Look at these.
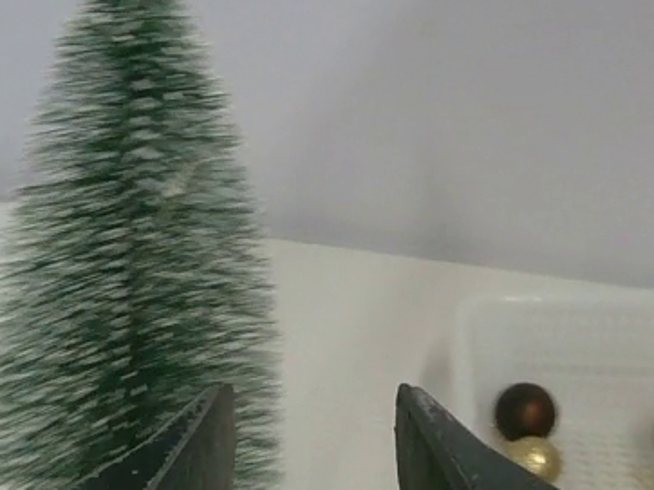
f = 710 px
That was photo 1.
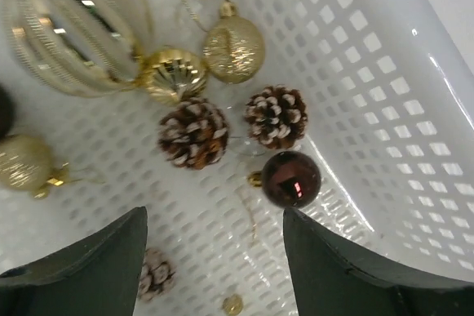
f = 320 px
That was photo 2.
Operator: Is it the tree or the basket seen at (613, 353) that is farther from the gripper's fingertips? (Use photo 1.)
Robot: the basket
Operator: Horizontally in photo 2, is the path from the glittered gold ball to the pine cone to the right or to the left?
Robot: right
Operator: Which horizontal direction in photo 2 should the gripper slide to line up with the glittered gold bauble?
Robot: right
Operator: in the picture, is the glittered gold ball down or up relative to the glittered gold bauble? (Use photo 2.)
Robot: down
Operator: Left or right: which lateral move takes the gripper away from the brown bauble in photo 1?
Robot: left
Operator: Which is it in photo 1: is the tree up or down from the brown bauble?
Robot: up
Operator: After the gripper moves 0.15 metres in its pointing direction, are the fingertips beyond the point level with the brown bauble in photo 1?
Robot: nope
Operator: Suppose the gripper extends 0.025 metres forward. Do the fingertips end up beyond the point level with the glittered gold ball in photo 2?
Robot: nope
